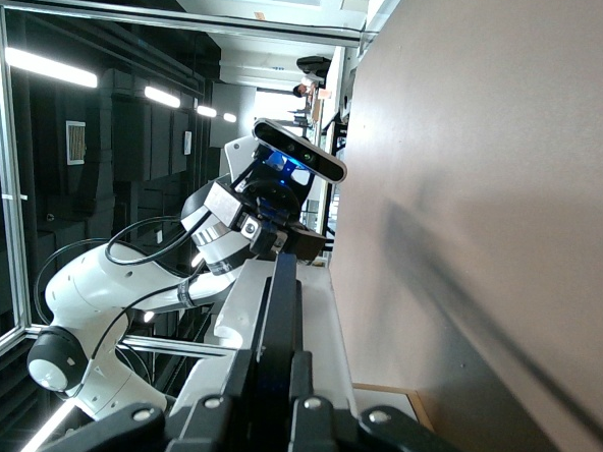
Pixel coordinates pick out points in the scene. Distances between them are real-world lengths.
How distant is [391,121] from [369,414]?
0.65 metres

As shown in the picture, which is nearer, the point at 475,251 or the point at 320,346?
the point at 320,346

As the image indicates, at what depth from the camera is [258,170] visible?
1.337ft

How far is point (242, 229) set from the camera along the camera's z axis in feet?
1.25

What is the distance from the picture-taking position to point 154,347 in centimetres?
149.6

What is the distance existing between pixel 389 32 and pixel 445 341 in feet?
2.21

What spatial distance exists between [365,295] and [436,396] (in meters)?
0.39

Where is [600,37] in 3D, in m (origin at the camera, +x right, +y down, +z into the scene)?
(0.157, -0.100, 0.207)

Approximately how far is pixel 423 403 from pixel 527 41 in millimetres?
341

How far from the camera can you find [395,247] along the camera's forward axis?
0.58m

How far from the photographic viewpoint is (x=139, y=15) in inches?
47.50

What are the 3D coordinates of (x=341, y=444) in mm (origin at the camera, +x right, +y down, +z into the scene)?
(11, 60, 106)

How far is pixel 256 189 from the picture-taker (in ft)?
1.33

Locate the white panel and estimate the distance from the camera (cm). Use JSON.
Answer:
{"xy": [324, 332], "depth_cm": 20.0}

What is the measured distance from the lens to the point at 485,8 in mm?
354

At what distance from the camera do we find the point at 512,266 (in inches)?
10.47

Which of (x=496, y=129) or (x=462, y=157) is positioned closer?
(x=496, y=129)

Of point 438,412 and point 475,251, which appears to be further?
point 438,412
